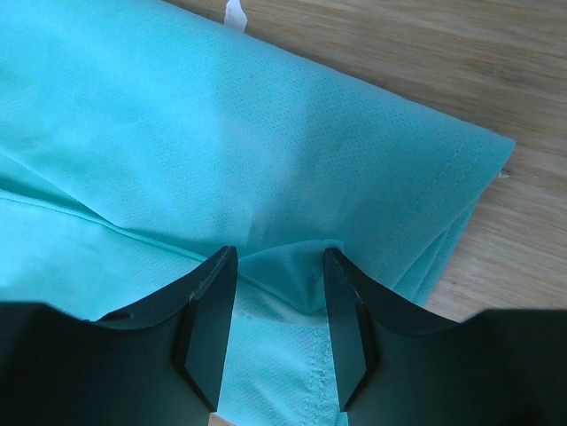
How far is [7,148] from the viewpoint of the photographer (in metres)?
0.180

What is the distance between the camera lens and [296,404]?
0.541 ft

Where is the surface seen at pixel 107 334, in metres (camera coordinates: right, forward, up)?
(-0.024, 0.046, -0.016)

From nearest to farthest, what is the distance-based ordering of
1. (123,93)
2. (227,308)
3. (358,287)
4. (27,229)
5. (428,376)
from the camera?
(428,376)
(358,287)
(227,308)
(123,93)
(27,229)

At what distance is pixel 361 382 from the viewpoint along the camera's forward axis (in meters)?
0.077

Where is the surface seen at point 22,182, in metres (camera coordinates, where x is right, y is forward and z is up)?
(-0.146, 0.190, 0.017)

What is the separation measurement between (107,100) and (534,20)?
166 mm

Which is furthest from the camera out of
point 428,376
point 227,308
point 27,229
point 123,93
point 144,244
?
point 27,229

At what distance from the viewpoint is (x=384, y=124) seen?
0.407 feet

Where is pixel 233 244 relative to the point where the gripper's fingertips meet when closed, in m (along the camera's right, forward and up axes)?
(-0.020, 0.007, 0.004)

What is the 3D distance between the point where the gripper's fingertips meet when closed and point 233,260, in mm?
21

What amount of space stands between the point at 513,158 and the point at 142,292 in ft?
0.575

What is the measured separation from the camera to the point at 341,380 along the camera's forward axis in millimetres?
103

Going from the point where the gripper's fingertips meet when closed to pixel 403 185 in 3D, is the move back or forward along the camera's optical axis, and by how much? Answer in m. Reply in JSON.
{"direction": "back", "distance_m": 0.021}

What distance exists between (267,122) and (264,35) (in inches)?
1.34

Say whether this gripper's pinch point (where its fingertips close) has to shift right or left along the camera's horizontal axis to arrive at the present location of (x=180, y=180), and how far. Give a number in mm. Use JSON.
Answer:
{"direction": "left", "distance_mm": 44}

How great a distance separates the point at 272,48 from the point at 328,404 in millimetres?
156

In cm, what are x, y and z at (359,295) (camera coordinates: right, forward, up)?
(1.9, 9.0, -2.1)

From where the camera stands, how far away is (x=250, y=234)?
152 mm

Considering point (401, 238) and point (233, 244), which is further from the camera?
point (233, 244)

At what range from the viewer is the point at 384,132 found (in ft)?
0.409

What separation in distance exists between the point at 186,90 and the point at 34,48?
0.269ft

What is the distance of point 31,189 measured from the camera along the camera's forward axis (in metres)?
0.190

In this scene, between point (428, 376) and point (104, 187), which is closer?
point (428, 376)

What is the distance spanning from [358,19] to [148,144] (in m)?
0.102

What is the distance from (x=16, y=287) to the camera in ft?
0.700
